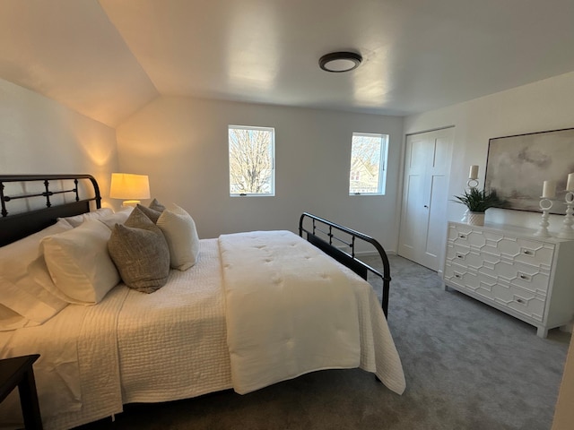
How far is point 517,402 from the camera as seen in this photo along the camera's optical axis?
1600 mm

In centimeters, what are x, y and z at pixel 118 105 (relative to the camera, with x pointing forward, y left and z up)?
(271, 181, 118)

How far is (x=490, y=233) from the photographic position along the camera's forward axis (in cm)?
266

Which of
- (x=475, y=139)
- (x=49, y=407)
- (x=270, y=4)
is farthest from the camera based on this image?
(x=475, y=139)

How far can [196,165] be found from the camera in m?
3.45

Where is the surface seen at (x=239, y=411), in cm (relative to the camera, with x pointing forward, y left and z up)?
(151, 28, -118)

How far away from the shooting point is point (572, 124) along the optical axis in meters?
2.35

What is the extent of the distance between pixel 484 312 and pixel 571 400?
264 cm

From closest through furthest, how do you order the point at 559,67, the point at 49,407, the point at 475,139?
the point at 49,407, the point at 559,67, the point at 475,139

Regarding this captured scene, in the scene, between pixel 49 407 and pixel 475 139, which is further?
pixel 475 139

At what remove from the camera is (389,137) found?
14.1ft

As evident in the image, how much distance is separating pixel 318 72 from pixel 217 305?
2270mm

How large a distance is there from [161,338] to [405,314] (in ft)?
7.51

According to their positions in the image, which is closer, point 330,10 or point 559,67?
point 330,10

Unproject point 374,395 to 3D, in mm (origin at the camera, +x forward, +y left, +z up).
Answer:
(1633, -566, -1170)

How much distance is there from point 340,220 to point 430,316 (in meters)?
2.03

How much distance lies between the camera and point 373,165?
4.39 m

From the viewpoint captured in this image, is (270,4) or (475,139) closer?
(270,4)

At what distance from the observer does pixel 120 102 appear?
269cm

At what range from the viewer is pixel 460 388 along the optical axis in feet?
5.59

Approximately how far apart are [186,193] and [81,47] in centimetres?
197

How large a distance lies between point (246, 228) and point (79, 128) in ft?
7.24

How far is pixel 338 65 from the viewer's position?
2.20 metres
